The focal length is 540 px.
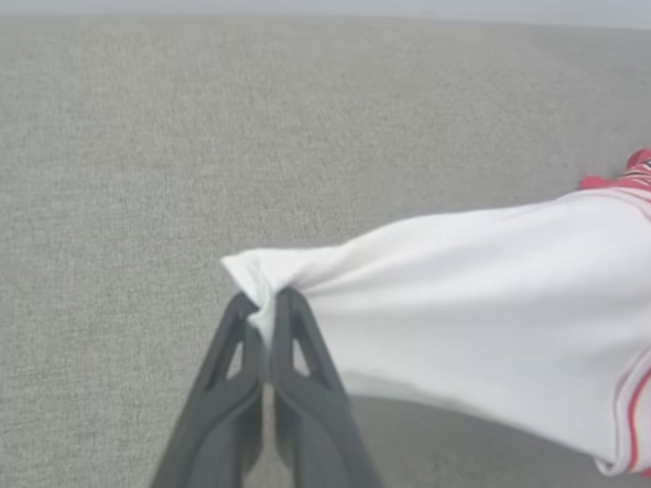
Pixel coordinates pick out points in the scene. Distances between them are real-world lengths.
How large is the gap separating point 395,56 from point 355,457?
393mm

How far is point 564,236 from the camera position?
135 millimetres

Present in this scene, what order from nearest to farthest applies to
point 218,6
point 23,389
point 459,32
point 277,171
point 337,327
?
point 337,327 → point 23,389 → point 277,171 → point 459,32 → point 218,6

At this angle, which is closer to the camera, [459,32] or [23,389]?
[23,389]

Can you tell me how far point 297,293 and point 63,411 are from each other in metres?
0.157

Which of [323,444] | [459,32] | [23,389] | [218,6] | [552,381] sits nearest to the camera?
[323,444]

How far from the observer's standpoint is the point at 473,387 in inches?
5.20

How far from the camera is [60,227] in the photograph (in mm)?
258

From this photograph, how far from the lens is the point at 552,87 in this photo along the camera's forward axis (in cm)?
42.9

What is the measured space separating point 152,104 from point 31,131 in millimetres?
72

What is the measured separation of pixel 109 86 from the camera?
0.336 metres

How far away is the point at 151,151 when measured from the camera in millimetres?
302

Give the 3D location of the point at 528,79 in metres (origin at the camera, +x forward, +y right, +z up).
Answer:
(0.431, 0.156, 0.127)

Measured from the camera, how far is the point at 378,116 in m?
0.360

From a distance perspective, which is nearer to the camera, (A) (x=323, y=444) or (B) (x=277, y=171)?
(A) (x=323, y=444)

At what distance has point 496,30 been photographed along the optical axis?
489 millimetres

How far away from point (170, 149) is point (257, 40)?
14.1 cm

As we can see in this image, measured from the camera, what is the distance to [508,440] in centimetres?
24.2

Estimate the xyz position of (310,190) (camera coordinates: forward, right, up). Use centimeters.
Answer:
(30.4, -0.9, 3.0)

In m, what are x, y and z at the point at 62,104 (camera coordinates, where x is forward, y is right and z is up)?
(0.316, -0.159, 0.085)

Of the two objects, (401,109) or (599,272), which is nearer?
(599,272)

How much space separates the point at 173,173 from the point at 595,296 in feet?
0.736

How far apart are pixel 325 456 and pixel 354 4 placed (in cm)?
66.6
